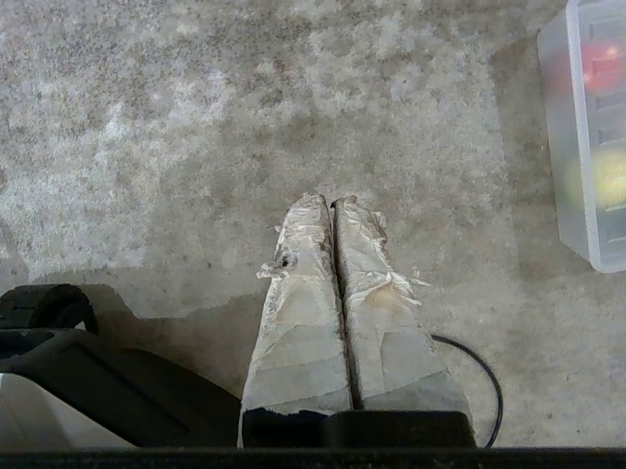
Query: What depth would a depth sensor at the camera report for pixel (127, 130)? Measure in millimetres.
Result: 496 mm.
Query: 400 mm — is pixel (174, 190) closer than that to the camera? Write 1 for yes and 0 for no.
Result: 0
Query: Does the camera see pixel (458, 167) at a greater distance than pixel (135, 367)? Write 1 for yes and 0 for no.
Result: 1
